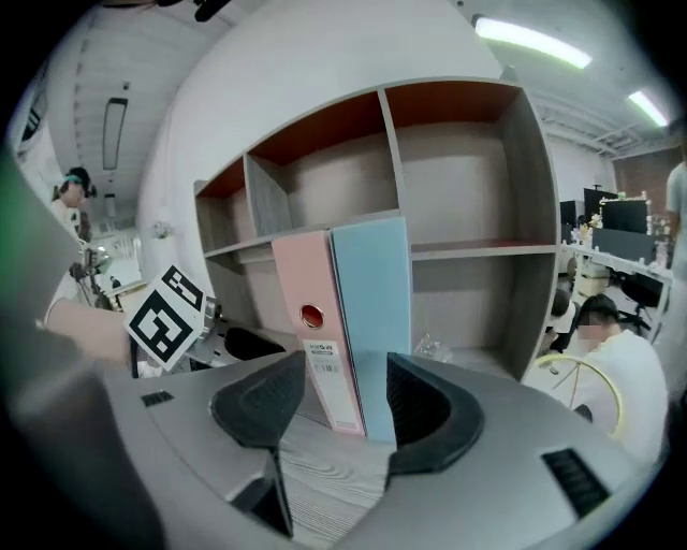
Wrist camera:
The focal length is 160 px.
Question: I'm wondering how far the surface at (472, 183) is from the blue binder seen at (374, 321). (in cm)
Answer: 34.4

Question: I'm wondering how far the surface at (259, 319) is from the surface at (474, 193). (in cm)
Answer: 81.0

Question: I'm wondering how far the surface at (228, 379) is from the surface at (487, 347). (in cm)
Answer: 50.8

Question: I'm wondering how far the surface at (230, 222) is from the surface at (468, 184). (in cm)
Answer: 73.3

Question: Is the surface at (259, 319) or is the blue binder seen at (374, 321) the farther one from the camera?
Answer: surface at (259, 319)

